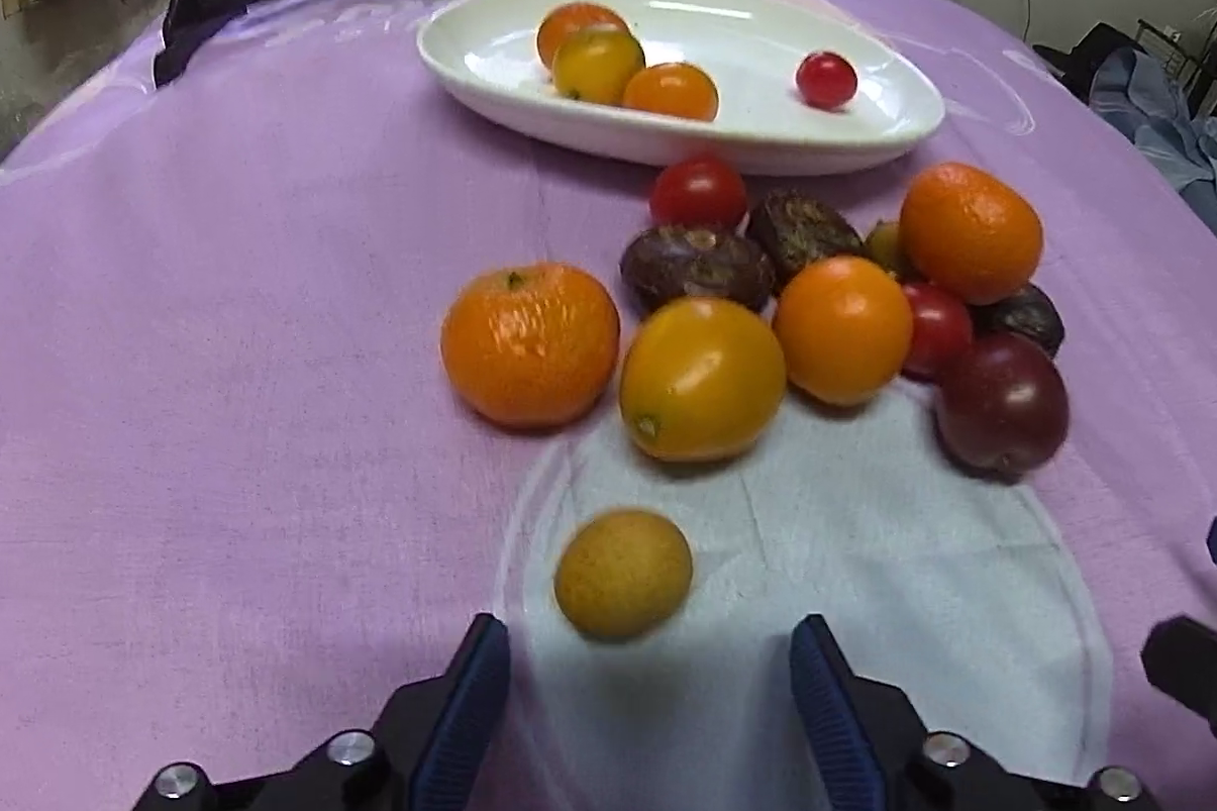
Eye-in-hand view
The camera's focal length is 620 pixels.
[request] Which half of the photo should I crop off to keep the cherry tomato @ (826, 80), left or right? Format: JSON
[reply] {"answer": "left"}
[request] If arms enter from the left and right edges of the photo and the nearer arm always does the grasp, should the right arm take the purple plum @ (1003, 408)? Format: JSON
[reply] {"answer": "yes"}
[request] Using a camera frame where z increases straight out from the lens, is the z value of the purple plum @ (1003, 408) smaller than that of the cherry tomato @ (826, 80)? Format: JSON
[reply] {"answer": "yes"}
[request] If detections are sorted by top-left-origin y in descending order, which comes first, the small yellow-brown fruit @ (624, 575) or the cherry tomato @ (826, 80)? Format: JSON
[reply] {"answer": "the small yellow-brown fruit"}
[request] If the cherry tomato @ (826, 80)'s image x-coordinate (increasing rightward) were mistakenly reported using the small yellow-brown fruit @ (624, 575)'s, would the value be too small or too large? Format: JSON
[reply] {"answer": "too small"}
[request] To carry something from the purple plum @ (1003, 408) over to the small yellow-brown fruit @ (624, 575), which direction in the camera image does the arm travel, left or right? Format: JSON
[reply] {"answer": "left"}
